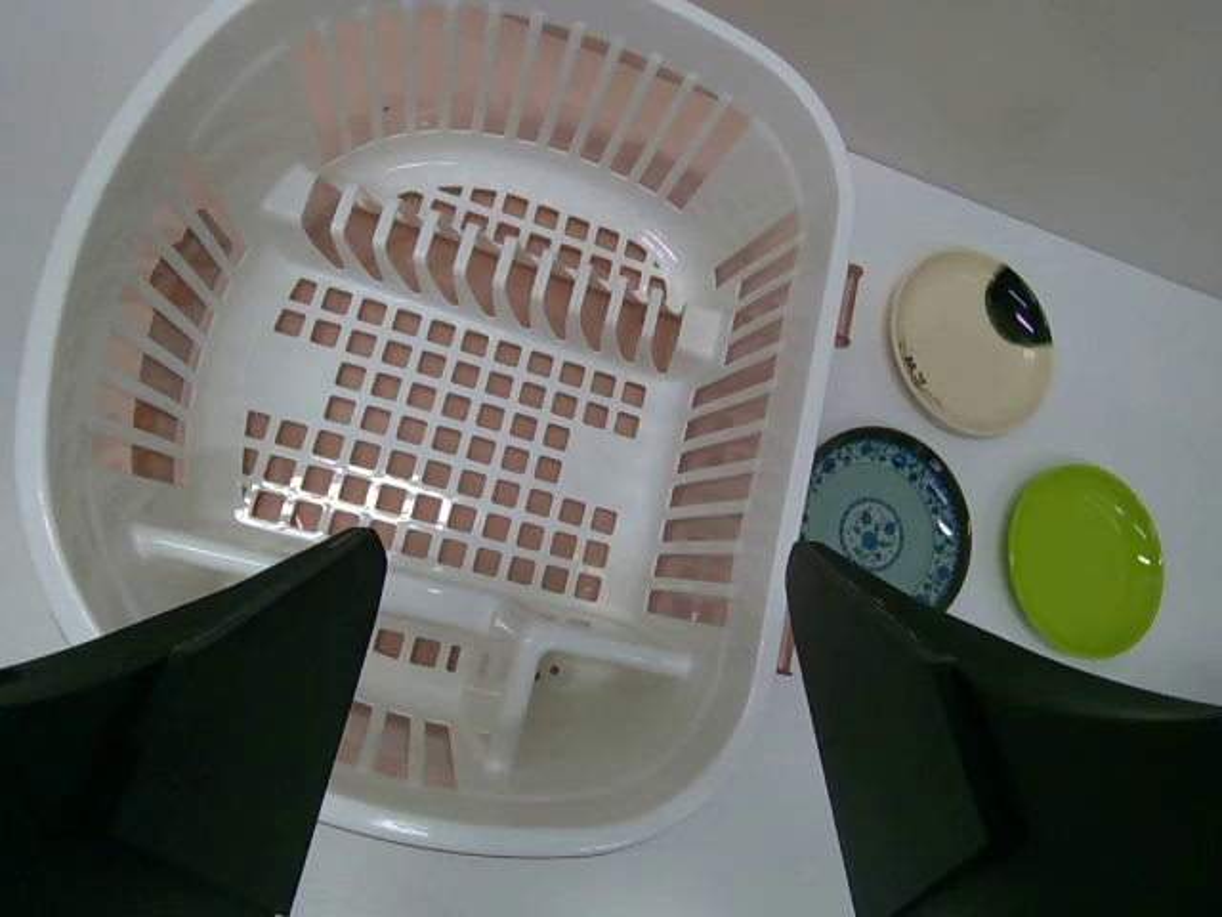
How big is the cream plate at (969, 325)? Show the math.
Actual size ≈ 14.8 cm
Opposite edges: (930, 259), (1013, 426)
Size in the image = √((1013 - 930)² + (426 - 259)²) = 186 px
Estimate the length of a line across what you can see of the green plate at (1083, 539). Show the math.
Actual size ≈ 15.0 cm
Opposite edges: (1086, 465), (1086, 656)
Size in the image = 656 - 465 = 191 px
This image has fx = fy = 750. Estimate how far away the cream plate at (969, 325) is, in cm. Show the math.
Distance = focal length · actual size / size in the image = 750 · 14.8 / 186 = 59.7 cm
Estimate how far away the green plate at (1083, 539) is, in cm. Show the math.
Distance = focal length · actual size / size in the image = 750 · 15.0 / 191 = 58.9 cm
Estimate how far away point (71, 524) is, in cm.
27.3
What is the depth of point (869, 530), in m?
0.545
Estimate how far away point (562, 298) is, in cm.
45.8
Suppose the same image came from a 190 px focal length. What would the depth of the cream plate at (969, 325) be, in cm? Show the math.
Distance = focal length · actual size / size in the image = 190 · 14.8 / 186 = 15.1 cm
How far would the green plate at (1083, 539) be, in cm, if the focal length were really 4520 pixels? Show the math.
Distance = focal length · actual size / size in the image = 4520 · 15.0 / 191 = 355.0 cm
